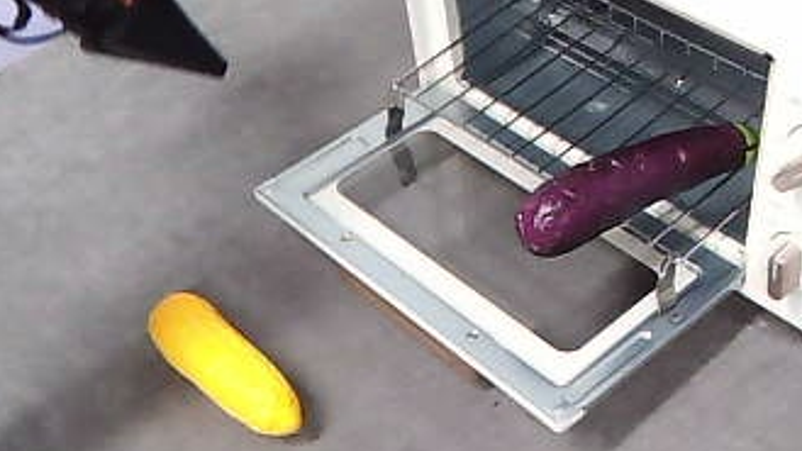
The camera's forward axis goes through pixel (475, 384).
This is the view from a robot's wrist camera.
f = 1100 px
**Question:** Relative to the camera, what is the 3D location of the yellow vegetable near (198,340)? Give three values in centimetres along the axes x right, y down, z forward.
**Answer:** (-17.1, -2.7, 67.7)

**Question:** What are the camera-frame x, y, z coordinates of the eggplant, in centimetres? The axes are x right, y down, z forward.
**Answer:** (7.2, -10.7, 60.6)

